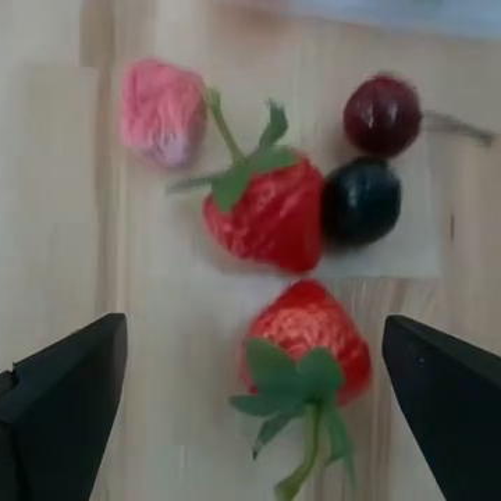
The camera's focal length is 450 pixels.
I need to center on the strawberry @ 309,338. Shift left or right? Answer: right
